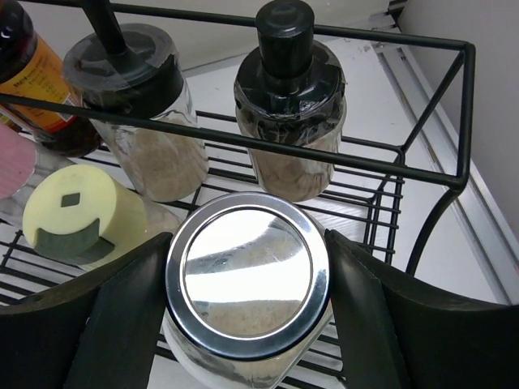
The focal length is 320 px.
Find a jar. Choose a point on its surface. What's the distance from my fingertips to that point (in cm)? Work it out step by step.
Where the fingertips would meet: pixel (249, 238), depth ≈ 14.9 cm
Jar: pixel (247, 271), depth ≈ 12.2 cm
Ahead = object depth − fingertip depth = 12.2 − 14.9 = -2.7 cm
Right of the fingertips ≈ 0.0 cm
Down from the fingertips ≈ 0.9 cm
Straight-line distance = √(ahead² + right² + down²) = √((-2.7)² + 0.0² + 0.9²) = 2.8 cm
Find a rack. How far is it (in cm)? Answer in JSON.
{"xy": [237, 170], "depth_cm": 42.5}
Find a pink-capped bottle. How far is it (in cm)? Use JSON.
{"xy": [27, 164], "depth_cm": 19.0}
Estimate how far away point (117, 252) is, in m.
0.156
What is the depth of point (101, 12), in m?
0.151
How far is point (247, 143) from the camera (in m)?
0.155
